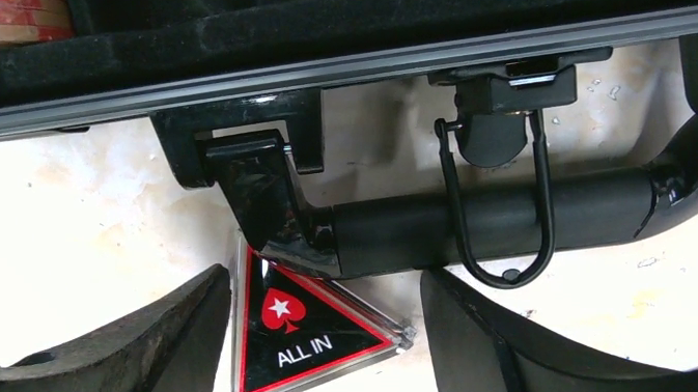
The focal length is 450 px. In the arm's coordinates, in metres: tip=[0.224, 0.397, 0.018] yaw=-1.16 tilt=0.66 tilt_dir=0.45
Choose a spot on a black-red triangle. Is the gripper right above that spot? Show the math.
Black-red triangle: pixel (331, 338)
Where the gripper would land: (327, 273)
Offset right in the picture ≈ 0.001 m
Offset up in the picture ≈ -0.021 m
Picture right, in the arm's axes = (cos(yaw), sin(yaw)) = (cos(-1.16), sin(-1.16)) = (0.399, -0.917)
Picture up, in the arm's axes = (-sin(yaw), cos(yaw)) = (0.917, 0.399)
Move = offset right × picture right + offset up × picture up = 0.001 × (0.399, -0.917) + (-0.021) × (0.917, 0.399) = (-0.019, -0.009) m
Goal = tip + move = (0.224, 0.397) + (-0.019, -0.009) = (0.205, 0.388) m
Length of the move = √((-0.019)² + (-0.009)²) = 0.021 m
Lined up (within 0.02 m)? 0.021 ≥ 0.02, so no
